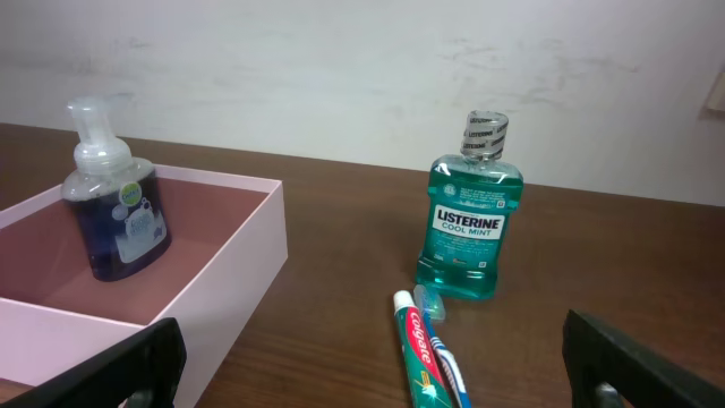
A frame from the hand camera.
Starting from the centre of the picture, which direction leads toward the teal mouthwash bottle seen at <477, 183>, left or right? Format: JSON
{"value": "right"}

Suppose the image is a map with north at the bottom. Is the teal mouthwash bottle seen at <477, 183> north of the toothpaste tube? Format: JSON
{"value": "no"}

